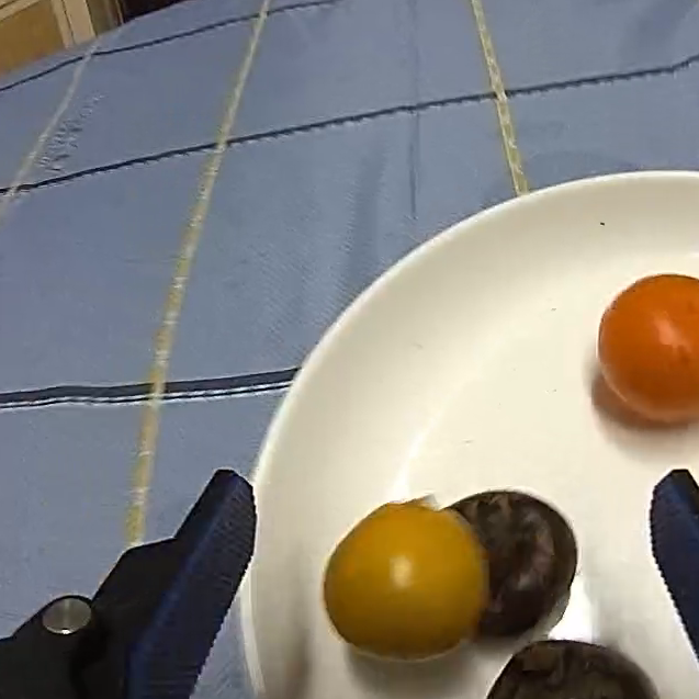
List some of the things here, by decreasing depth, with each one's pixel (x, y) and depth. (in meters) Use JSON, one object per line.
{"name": "dark brown mushroom", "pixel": [530, 549], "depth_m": 0.161}
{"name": "yellow fruit", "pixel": [409, 581], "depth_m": 0.133}

